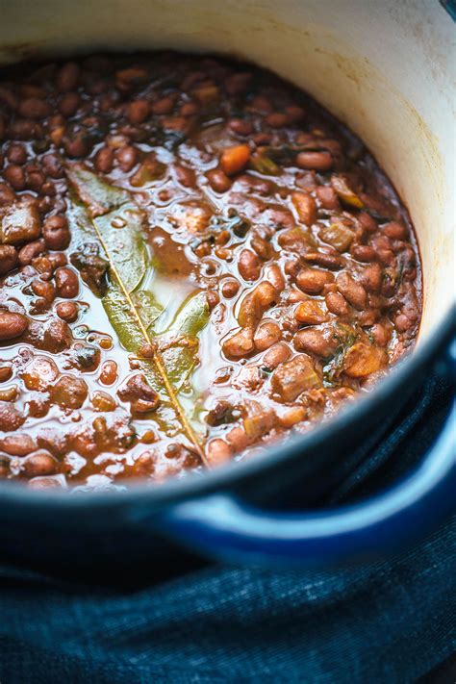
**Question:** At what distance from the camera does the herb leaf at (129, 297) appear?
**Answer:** 435 millimetres

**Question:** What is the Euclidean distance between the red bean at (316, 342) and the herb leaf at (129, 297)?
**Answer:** 69 millimetres

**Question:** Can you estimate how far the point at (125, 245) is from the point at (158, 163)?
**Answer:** 41 millimetres

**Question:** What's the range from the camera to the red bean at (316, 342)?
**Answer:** 420 millimetres

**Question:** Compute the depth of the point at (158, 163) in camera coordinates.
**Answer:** 466 millimetres

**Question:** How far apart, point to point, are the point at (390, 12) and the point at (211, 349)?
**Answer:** 137 millimetres

